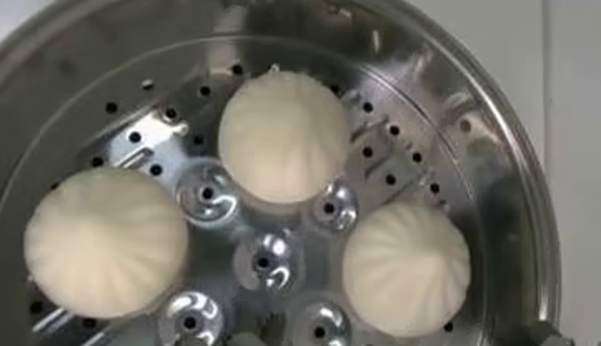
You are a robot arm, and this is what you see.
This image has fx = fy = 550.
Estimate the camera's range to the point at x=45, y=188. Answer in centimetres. 31.7
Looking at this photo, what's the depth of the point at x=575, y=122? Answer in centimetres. 55.4
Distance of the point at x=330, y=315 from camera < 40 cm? Yes.
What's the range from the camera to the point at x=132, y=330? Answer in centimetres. 30.1
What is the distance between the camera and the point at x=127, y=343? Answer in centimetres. 29.9
